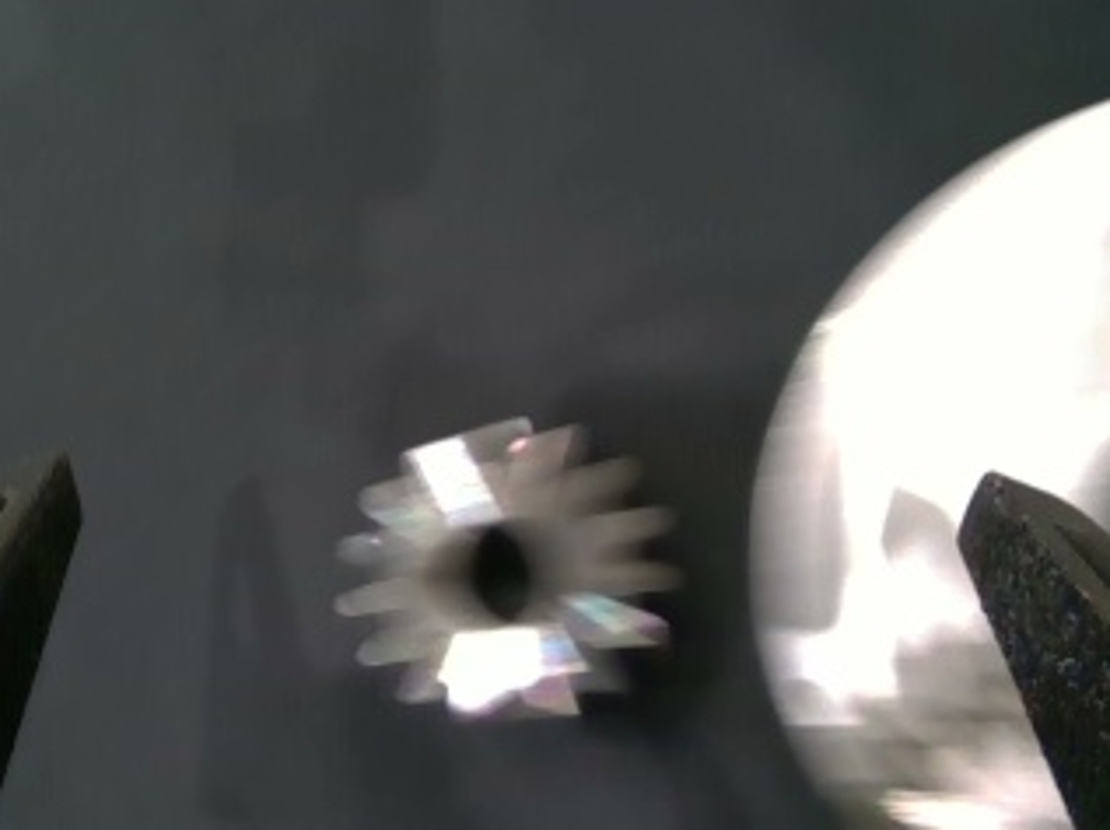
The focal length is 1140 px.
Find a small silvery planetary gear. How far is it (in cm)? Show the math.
Location: (533, 635)
Opposite edges: (499, 425), (510, 712)
Size in pixels = sqrt((510 - 499)^2 + (712 - 425)^2) = 287 px
Actual size ≈ 4.2 cm
Distance from the camera = focal length * actual size / size in pixels = 1140 * 4.2 / 287 = 16.7 cm
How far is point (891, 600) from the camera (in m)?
0.173
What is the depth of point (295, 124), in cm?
18.5
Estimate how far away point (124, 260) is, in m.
0.190
